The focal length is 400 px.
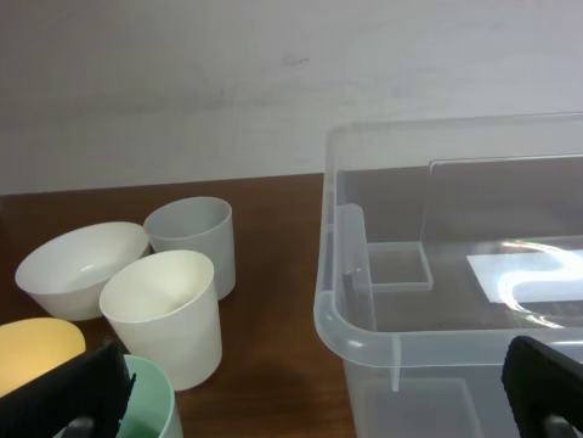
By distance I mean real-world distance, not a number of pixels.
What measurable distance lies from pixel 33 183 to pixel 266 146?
40.1 centimetres

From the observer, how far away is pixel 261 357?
0.323 metres

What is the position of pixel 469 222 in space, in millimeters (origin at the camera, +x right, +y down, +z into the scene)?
(181, 3, 387)

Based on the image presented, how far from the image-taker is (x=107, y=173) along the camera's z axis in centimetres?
66.6

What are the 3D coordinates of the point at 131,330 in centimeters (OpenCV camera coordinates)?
(-10.0, 7.0, 25.5)

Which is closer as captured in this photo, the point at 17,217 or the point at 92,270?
the point at 92,270

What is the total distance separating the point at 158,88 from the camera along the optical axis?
1.940ft

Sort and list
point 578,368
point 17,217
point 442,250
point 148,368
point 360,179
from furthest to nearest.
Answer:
1. point 17,217
2. point 442,250
3. point 360,179
4. point 148,368
5. point 578,368

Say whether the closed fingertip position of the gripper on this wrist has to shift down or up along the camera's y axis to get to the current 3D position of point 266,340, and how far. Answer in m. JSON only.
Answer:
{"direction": "down", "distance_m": 0.069}

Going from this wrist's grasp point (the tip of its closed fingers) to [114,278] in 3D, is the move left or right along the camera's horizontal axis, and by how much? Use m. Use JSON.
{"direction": "left", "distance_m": 0.130}

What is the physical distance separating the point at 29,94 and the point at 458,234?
2.088 ft

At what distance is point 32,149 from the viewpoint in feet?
2.158

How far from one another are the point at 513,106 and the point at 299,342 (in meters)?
0.476

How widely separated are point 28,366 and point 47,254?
5.02 inches

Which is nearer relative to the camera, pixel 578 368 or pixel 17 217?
pixel 578 368

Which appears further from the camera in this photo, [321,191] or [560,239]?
[321,191]

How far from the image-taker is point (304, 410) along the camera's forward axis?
276 millimetres

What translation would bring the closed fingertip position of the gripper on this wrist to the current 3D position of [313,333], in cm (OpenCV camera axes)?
(1.3, 6.5, 24.3)

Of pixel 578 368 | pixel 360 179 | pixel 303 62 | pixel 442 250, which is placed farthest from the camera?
pixel 303 62

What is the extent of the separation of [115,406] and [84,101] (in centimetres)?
62.4

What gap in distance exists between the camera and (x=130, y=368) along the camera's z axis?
0.755 feet

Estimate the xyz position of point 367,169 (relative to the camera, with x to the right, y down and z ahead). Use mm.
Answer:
(71, -46, 363)

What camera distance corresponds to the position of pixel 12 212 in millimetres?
634

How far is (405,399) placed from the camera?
0.142 m

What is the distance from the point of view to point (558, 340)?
109 mm

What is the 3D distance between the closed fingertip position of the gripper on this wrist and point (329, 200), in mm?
101

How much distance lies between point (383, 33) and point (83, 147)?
0.490 m
